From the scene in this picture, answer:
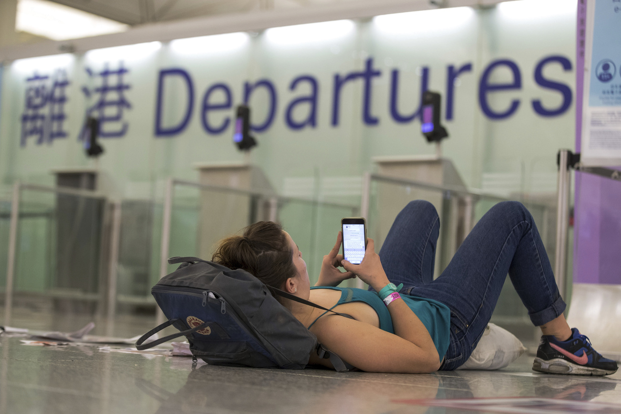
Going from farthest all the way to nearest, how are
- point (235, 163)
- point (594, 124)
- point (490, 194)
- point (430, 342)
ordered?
point (235, 163) → point (490, 194) → point (594, 124) → point (430, 342)

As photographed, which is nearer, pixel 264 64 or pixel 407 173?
pixel 407 173

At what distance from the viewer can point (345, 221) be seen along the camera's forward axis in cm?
206

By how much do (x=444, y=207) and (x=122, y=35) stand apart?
5.42m

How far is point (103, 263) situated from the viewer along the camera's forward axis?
698 cm

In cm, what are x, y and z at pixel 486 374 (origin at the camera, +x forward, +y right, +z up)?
(218, 54, -52)

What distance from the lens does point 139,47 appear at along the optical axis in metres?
8.48

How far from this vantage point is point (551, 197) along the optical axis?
4871 mm

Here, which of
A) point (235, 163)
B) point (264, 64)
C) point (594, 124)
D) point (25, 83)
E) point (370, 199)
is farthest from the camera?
point (25, 83)

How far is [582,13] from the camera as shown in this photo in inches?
133

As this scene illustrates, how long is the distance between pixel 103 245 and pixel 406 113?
3.29 metres

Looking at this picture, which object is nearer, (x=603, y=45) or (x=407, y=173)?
(x=603, y=45)

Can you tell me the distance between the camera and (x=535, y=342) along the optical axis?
4.65 metres

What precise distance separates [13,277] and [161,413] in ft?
17.9

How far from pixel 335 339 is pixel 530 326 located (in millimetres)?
3260

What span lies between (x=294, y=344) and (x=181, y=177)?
582 centimetres

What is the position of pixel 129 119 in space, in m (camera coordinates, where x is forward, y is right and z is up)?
(8.48, -2.18, 1.06)

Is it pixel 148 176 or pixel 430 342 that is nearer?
pixel 430 342

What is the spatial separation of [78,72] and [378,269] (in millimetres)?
7887

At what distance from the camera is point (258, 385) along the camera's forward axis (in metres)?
1.57

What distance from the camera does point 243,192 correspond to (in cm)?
593

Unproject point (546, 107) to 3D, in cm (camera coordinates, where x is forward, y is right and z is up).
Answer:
(634, 213, 90)

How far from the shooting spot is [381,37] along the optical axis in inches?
281
